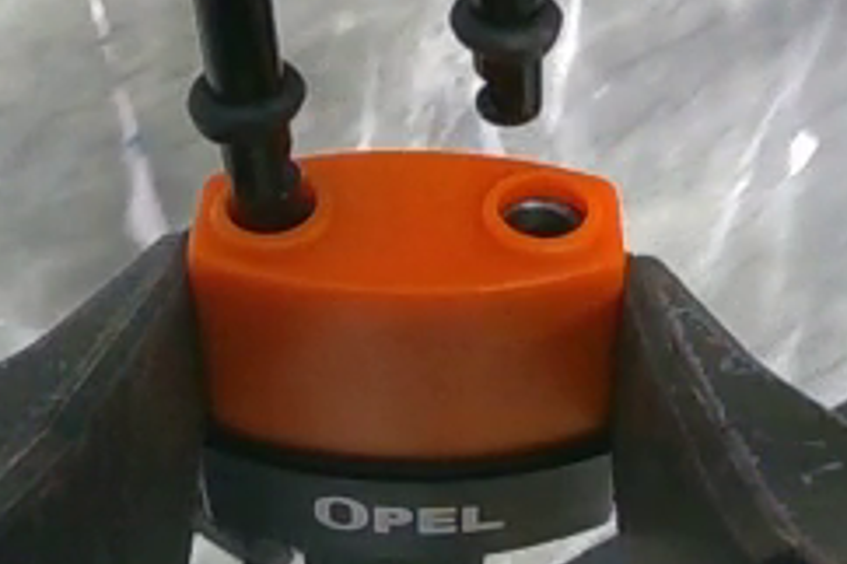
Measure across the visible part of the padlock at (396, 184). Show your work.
Actual size ≈ 3.8 cm
Opposite edges: (204, 194), (592, 175)
Size in pixels = √((592 - 204)² + (194 - 175)²) = 388 px
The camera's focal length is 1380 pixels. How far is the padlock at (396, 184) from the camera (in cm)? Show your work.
Depth = focal length · actual size / size in pixels = 1380 · 3.8 / 388 = 13.5 cm
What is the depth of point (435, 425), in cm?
13.1
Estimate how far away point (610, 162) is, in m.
0.333
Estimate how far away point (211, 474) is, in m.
0.136
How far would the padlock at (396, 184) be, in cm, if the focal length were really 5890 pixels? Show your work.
Depth = focal length · actual size / size in pixels = 5890 · 3.8 / 388 = 57.7 cm
